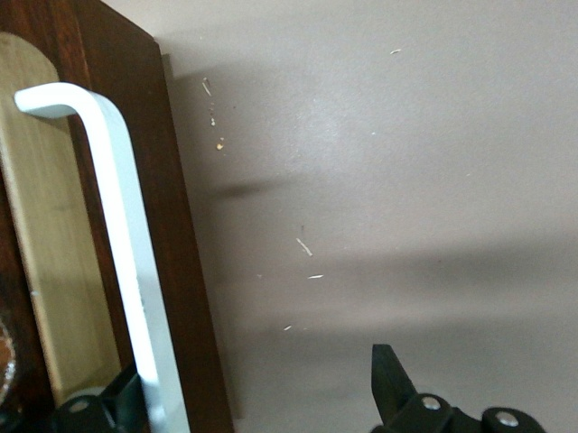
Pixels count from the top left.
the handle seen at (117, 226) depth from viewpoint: 12.4 centimetres.
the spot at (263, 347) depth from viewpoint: 27.8 centimetres.
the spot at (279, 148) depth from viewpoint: 25.7 centimetres.
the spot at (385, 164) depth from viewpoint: 24.2 centimetres.
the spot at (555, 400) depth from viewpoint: 23.6 centimetres.
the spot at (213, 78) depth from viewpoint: 26.1 centimetres.
